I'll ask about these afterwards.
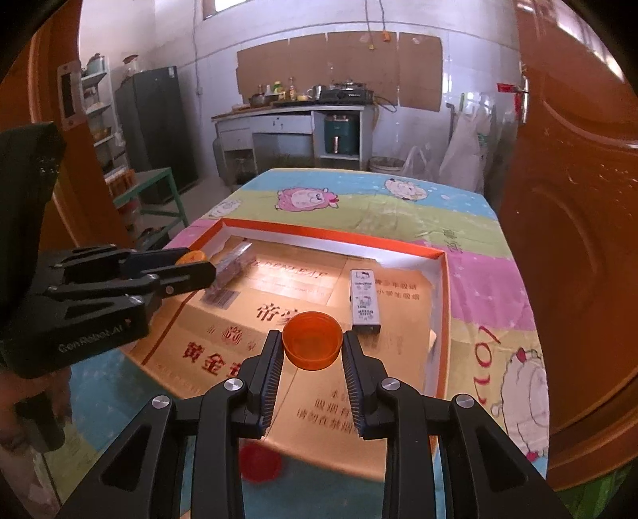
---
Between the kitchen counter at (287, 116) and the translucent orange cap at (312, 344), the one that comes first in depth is the translucent orange cap.
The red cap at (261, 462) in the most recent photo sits 0.129 m from the camera.
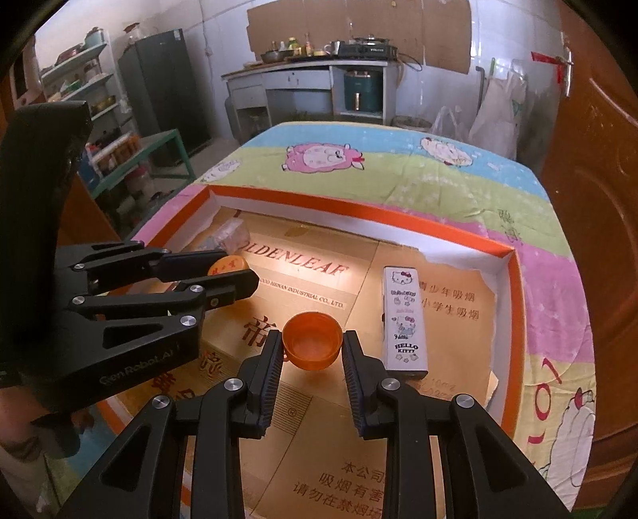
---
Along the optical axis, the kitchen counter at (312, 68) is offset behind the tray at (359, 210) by 0.926 m.
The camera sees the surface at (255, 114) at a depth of 1.576 m.
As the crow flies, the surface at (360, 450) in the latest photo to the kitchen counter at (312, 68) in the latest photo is 1.676 m.
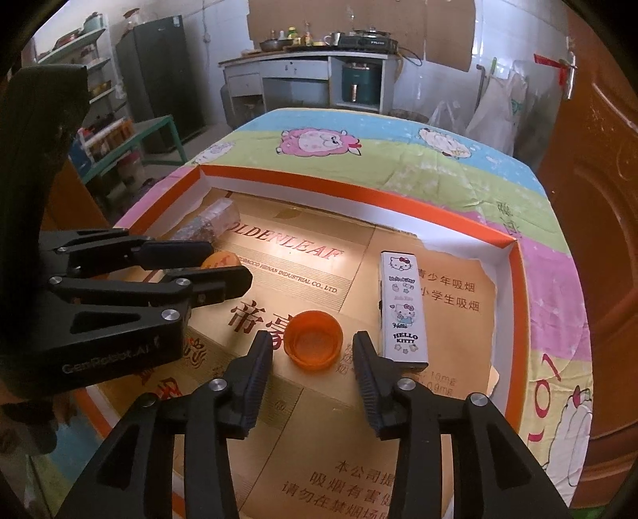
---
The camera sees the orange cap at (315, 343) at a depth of 0.129 m.
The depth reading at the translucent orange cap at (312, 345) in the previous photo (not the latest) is 0.116 m.
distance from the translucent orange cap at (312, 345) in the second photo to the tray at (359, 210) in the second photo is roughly 0.117 m
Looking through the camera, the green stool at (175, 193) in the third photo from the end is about 1.407 m away.
